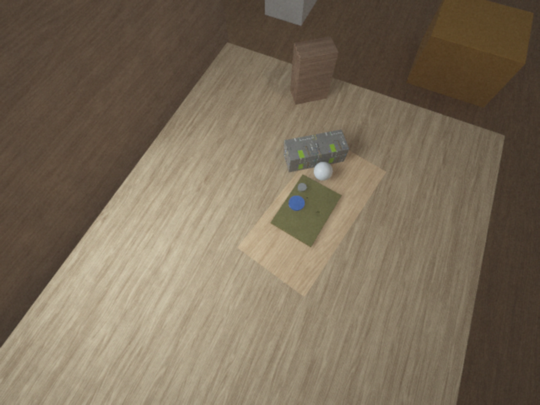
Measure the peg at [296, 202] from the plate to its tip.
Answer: 0.3 in.
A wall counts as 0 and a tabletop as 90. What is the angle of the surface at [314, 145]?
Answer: 90°.
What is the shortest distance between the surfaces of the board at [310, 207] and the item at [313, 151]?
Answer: 0.8 in.
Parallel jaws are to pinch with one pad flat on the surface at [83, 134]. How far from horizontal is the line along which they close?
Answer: 0°.
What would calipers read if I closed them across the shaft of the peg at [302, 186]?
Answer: 1.0 in.
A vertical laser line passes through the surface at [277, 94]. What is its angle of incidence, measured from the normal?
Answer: 0°.
